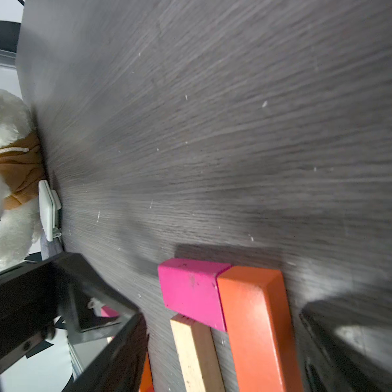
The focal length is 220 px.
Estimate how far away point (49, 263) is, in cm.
16.3
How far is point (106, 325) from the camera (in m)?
0.17
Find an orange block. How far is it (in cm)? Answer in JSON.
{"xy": [259, 326], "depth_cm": 9.2}
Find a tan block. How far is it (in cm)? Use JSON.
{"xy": [195, 356], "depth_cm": 13.3}
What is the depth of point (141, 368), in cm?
8.1
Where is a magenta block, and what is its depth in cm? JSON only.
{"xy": [191, 288], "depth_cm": 12.4}
